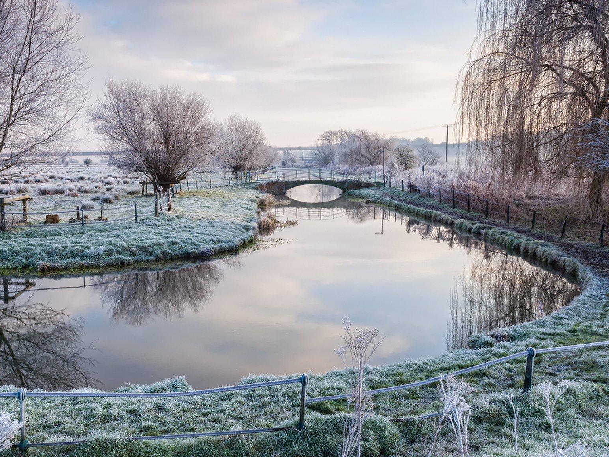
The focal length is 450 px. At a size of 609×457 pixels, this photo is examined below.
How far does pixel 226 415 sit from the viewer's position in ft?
16.0

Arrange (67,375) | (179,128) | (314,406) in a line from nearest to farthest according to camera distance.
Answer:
(314,406)
(67,375)
(179,128)

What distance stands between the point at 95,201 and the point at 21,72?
36.1ft

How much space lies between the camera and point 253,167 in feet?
156

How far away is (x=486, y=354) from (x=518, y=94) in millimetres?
7628

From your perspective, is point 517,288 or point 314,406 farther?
point 517,288

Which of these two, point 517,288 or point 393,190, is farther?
point 393,190

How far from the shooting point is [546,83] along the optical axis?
36.8ft

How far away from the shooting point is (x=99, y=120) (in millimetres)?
24532

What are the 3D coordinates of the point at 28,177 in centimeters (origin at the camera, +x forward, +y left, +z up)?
(3684, 2303, 428)

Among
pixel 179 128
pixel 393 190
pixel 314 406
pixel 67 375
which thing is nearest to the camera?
pixel 314 406

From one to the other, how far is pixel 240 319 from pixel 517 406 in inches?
238

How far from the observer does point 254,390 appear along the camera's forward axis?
5.50 m

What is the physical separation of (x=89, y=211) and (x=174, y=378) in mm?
14838

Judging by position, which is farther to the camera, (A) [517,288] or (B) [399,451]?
(A) [517,288]

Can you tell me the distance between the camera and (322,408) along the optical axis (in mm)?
5169

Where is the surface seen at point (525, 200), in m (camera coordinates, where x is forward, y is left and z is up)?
(19.62, -9.60, 1.23)

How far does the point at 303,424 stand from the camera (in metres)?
4.16

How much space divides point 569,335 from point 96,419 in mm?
6875

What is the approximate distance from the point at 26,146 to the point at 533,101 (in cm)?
1538

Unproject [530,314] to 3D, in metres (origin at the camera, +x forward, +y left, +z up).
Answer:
(9.30, -4.65, -1.78)

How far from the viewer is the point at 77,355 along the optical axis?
7637 millimetres

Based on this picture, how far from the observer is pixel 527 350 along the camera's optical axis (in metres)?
4.56
